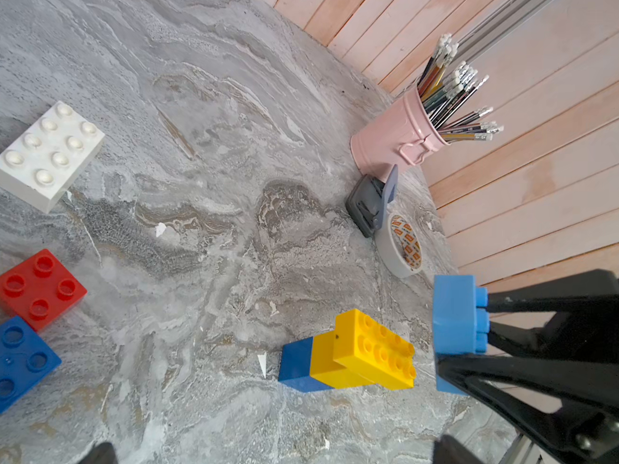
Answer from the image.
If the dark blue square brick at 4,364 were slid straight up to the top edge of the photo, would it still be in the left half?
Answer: Yes.
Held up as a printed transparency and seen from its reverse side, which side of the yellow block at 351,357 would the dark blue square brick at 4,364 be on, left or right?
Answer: Right.
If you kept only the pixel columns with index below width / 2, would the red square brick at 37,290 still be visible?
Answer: Yes.
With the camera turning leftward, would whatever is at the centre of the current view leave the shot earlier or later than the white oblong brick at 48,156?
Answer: Earlier.
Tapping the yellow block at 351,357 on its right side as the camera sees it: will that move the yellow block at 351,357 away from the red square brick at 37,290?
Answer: No.
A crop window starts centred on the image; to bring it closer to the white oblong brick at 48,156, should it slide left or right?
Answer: Left.
